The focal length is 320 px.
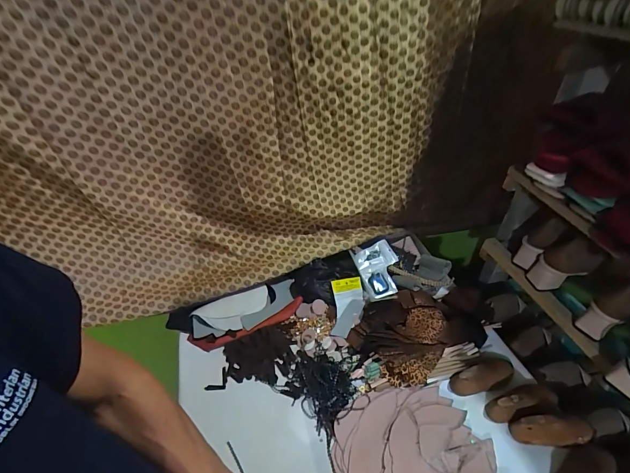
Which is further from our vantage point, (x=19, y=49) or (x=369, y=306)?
(x=369, y=306)

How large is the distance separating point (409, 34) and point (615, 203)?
444 millimetres

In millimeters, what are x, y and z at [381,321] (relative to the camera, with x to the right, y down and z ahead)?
(144, 183, 690)

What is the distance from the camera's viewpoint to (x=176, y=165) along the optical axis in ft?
2.232

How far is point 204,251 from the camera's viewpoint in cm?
83.8

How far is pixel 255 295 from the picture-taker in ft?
2.599

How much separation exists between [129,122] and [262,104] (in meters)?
0.254

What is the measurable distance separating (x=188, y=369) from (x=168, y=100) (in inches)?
21.30

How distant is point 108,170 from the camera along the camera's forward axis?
2.095 ft

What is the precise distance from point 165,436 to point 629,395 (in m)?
0.680

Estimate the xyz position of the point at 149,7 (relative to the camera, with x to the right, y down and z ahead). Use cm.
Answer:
(-25.7, -35.6, 49.6)

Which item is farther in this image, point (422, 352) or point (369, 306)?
point (369, 306)

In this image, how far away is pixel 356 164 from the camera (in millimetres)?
773

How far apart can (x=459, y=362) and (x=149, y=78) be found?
31.54 inches

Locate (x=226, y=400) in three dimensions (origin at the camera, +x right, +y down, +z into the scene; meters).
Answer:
(-0.176, 0.328, 0.639)

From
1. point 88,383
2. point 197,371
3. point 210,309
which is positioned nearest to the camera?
point 88,383

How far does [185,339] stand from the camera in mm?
744

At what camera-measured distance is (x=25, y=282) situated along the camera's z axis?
0.897ft

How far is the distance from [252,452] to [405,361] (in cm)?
32.7

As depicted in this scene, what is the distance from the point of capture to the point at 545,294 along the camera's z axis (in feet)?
2.171

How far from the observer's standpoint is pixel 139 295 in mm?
770

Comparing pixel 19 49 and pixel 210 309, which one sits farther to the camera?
pixel 210 309

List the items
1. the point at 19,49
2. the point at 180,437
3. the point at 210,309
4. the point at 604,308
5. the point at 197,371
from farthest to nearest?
the point at 210,309, the point at 197,371, the point at 604,308, the point at 19,49, the point at 180,437
